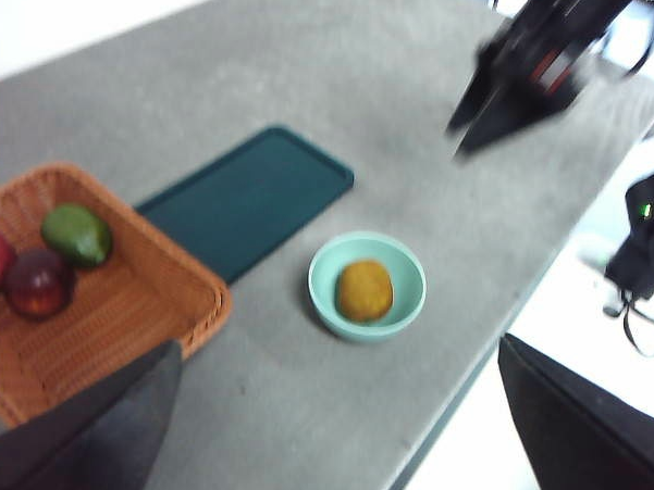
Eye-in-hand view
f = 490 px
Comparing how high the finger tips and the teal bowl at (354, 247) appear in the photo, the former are lower.
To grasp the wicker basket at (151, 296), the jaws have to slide left.
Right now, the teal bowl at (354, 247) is 0.42 meters from the gripper tips.
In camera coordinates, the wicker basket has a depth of 0.52 meters.
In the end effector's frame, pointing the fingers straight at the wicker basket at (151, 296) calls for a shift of 0.20 meters to the left and 0.17 meters down.
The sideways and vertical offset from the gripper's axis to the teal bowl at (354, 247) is 0.01 meters to the right and 0.13 meters down.
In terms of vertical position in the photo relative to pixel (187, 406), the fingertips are further up.
